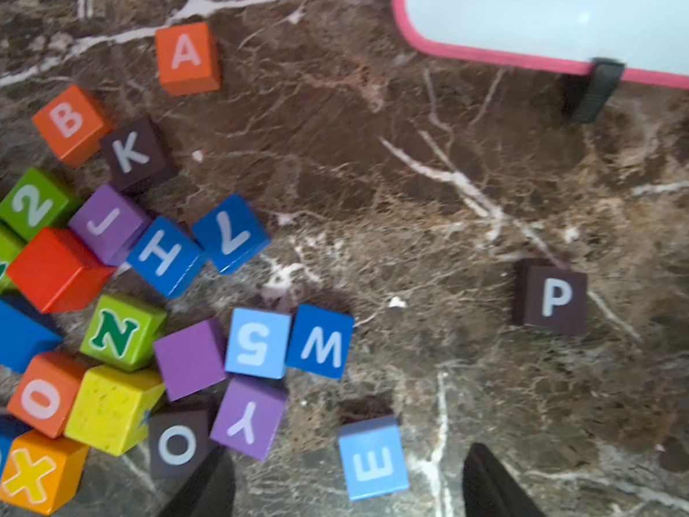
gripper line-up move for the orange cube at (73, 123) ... 5.8 inches left and 1.9 inches up.
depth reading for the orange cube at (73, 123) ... 8.3 inches.
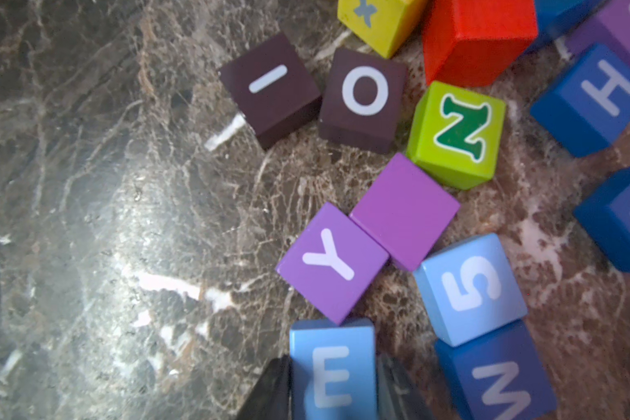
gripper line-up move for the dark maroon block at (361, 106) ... 0.5 inches right and 3.0 inches up.
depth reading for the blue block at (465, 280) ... 3.9 inches.
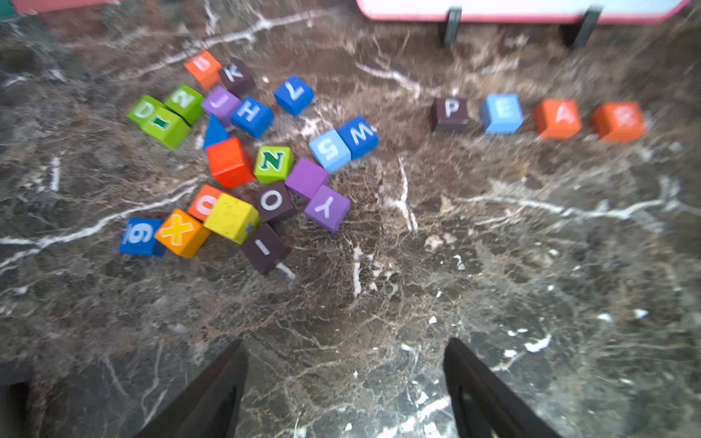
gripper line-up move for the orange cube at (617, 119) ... 10.2 inches right and 2.2 inches up.
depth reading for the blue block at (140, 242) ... 8.3 inches.
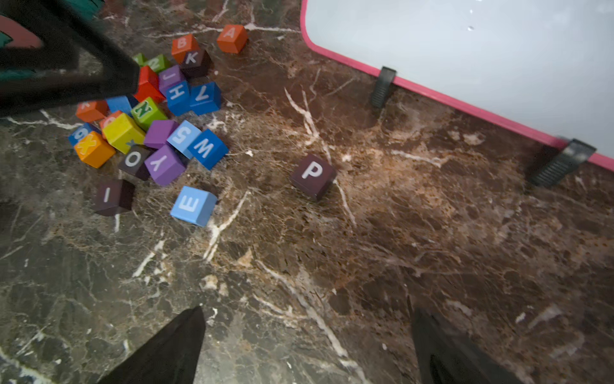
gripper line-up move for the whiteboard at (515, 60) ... 5.7 inches right and 4.0 inches up.
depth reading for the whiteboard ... 5.9 inches.
